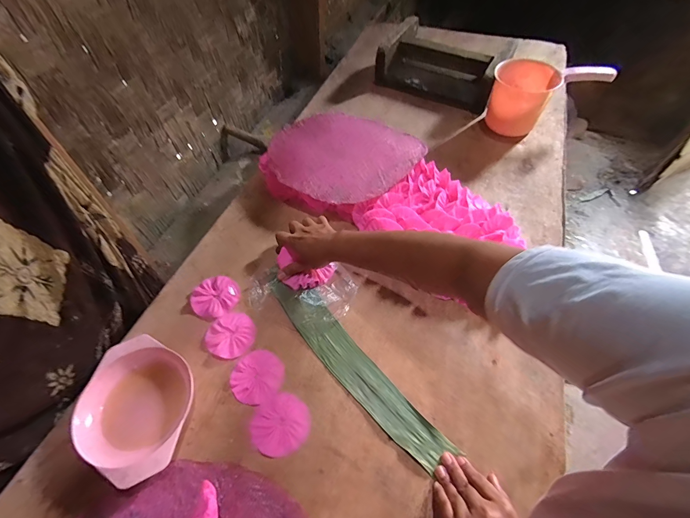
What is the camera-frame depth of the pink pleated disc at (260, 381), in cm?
48.4
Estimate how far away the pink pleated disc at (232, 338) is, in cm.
53.3
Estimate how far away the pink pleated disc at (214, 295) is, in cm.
57.4
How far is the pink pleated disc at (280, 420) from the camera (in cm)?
44.5
